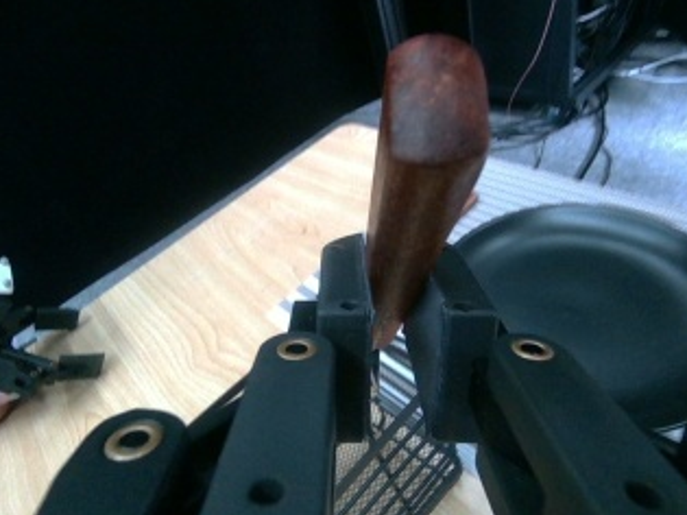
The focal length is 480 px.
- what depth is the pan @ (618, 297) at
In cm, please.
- 35.2 centimeters.
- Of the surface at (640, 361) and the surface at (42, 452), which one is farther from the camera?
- The surface at (42, 452).
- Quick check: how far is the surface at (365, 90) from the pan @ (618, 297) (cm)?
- 105.3 centimeters.
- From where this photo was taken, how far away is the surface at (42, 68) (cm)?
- 72.8 centimeters.
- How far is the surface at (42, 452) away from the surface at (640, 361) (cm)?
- 47.2 centimeters.
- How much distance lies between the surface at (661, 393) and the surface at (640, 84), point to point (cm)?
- 168.1 centimeters.
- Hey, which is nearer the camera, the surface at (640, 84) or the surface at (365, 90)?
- The surface at (365, 90).
